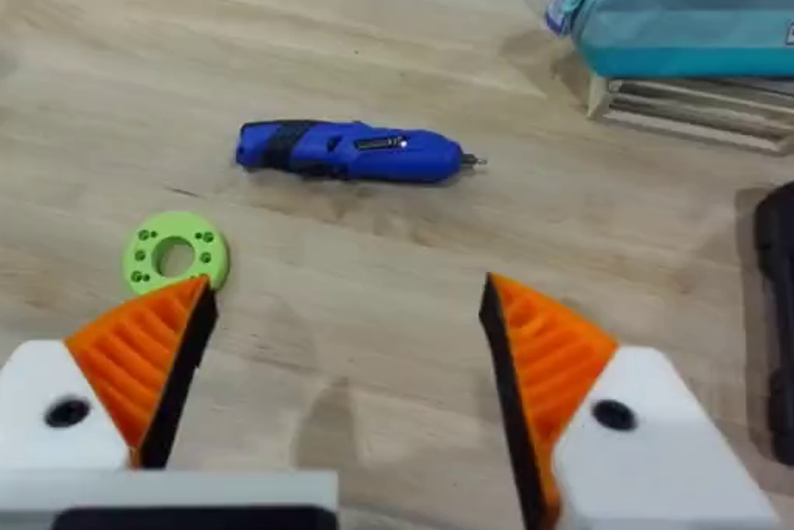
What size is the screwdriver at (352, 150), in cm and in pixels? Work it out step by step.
Physical span ≈ 22.1 cm
Edge pixels: (238, 145), (477, 157)
Apparent span = √((477 - 238)² + (157 - 145)²) = 239 px
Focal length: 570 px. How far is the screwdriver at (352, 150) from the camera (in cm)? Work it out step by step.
Depth = focal length × physical span / apparent span = 570 × 22.1 / 239 = 52.7 cm
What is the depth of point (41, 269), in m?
0.52
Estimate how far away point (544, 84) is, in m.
0.57
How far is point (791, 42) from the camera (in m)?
0.47
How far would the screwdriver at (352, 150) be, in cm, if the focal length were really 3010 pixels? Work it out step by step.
Depth = focal length × physical span / apparent span = 3010 × 22.1 / 239 = 278.3 cm
